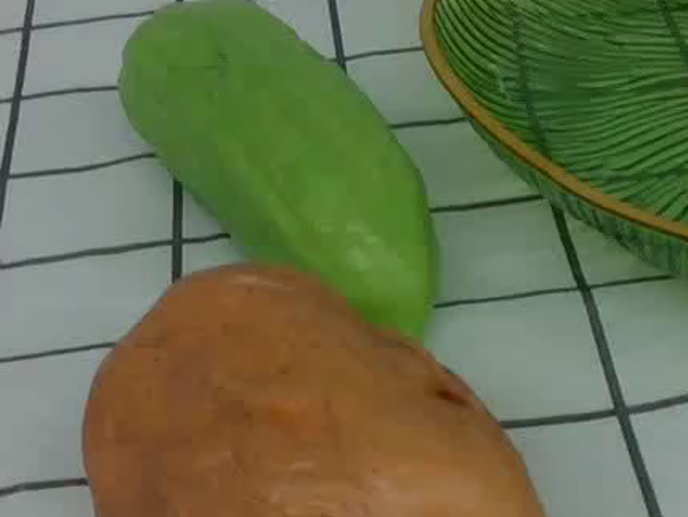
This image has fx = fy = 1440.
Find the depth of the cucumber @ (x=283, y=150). 320 mm
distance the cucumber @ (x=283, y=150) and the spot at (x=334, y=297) 66 mm
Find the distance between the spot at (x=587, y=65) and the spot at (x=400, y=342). 177 mm
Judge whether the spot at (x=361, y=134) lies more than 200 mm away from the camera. Yep
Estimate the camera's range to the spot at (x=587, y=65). 406 mm
